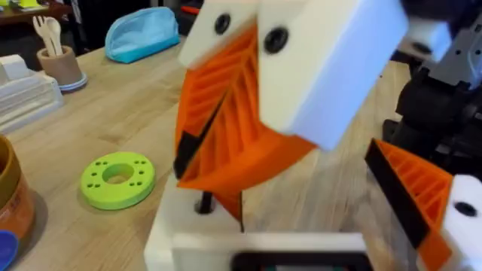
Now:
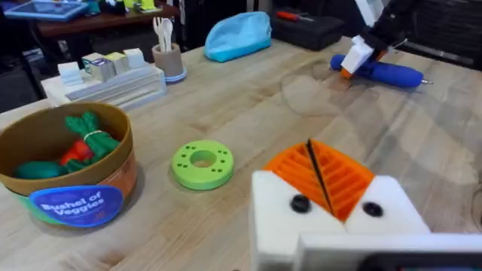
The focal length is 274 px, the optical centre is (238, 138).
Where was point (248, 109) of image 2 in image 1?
[163, 111]
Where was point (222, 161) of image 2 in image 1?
[141, 172]
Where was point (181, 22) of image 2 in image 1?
[76, 21]
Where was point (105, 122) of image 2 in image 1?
out of view
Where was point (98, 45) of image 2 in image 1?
out of view
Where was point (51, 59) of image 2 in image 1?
out of view
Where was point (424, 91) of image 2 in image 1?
hidden
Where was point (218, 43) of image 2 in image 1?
[121, 42]
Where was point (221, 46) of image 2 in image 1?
[124, 45]
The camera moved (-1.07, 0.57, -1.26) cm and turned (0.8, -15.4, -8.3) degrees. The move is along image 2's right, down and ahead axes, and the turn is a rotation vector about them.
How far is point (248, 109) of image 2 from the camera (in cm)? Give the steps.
In image 1: (163, 111)
Lens distortion: small
Without the rotation = (163, 111) rotated by (-0.8, 15.4, 8.3) degrees = (242, 111)
Shift in x = 242 - 248 = -6 px, too small to triangulate
Depth by eye ≈ 53.9 cm
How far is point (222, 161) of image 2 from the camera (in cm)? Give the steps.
In image 1: (141, 172)
Lens distortion: small
Without the rotation = (141, 172) rotated by (-0.8, 15.4, 8.3) degrees = (214, 165)
Shift in x = 214 - 222 = -8 px, too small to triangulate
Depth by eye ≈ 39.3 cm
